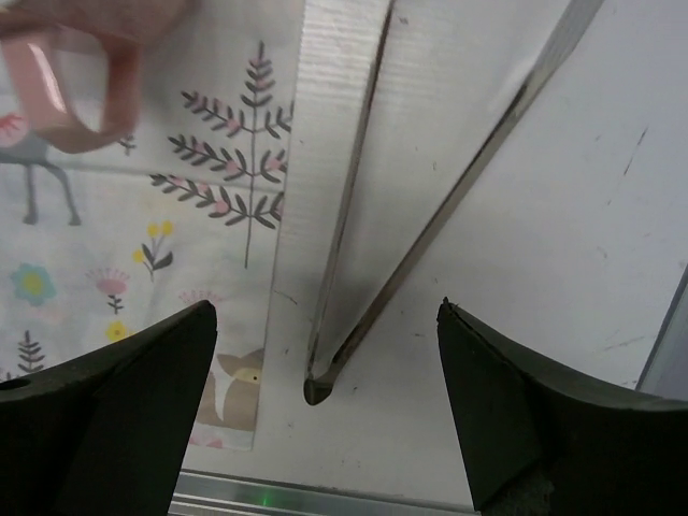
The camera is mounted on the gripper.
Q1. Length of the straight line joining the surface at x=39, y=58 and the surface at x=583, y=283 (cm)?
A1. About 27.5 cm.

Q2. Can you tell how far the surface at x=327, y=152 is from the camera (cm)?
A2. Roughly 22.7 cm.

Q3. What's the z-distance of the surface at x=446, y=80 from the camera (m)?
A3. Somewhere near 0.215 m.

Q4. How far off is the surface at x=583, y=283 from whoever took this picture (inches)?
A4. I'd estimate 9.9 in.

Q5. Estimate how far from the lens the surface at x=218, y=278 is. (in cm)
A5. The camera is 24.8 cm from the surface at x=218, y=278.

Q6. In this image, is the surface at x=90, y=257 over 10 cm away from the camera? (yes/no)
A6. yes

